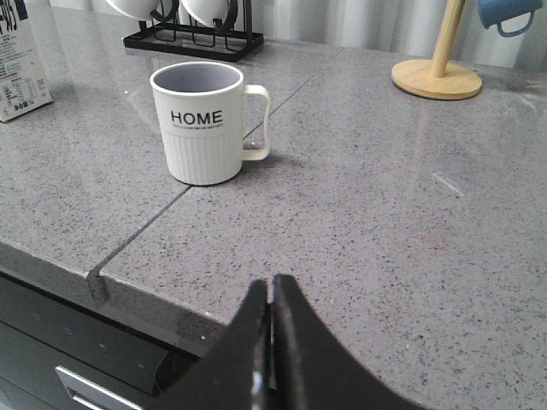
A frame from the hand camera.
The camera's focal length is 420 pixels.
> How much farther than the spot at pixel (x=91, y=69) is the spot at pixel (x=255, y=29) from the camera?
17.9 cm
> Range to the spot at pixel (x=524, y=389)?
24.5 cm
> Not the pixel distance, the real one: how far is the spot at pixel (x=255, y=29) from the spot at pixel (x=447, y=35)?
39.3 cm
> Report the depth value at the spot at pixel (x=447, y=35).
58.0 cm
